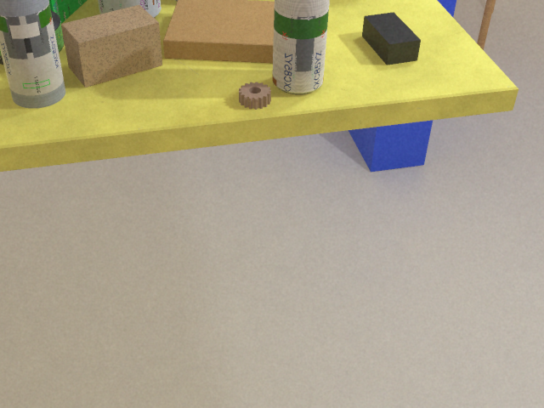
Looking through the camera, the block near (391, 38) is about 79cm away.
The box near (221, 31) sits 81cm from the camera.
The camera is separated from the gear near (254, 95) by 73cm.
Relative to the camera, point (309, 154) sits at a depth of 225cm.
The distance from the camera to point (85, 50) is 73cm.
Measured in 3D, the distance from the block near (391, 38) to point (178, 40) is 23cm.
